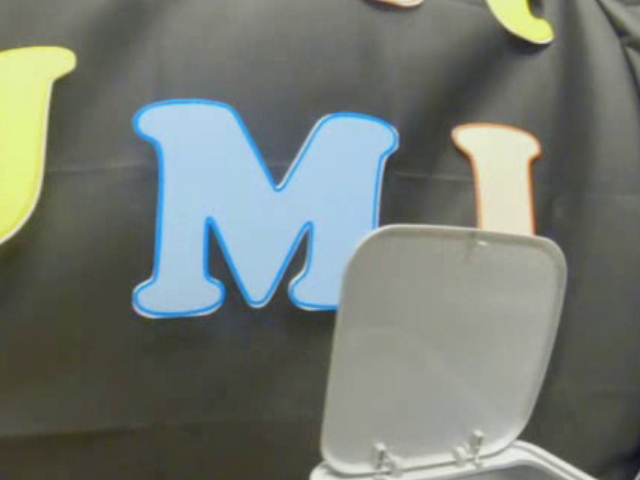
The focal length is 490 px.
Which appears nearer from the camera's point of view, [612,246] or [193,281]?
[193,281]

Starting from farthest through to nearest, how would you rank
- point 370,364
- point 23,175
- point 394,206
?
point 394,206
point 23,175
point 370,364

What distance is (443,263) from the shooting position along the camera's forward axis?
1.189ft

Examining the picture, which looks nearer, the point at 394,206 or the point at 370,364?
the point at 370,364

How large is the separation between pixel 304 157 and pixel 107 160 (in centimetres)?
27.2

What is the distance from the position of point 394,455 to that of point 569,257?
0.612m

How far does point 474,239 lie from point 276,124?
40.9cm

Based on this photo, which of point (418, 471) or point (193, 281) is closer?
point (418, 471)

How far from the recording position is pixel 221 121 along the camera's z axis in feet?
2.132

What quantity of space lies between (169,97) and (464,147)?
0.470 meters

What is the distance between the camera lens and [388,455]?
0.359m

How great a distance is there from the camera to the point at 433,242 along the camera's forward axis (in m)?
0.358

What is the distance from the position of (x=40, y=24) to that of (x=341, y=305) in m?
0.642

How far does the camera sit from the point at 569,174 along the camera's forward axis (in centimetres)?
85.2

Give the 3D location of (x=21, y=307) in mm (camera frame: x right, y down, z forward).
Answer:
(-378, 86, 526)

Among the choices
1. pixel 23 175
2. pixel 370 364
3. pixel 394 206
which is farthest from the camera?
pixel 394 206

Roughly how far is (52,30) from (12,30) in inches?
2.43

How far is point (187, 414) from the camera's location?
0.595 metres

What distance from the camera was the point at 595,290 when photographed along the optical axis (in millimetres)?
804

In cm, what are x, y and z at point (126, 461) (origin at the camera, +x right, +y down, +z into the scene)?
(-25.5, 33.8, 54.9)

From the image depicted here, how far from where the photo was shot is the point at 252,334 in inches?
25.50

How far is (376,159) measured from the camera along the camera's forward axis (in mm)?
739

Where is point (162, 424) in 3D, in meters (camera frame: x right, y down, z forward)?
(-0.207, 0.281, 0.578)
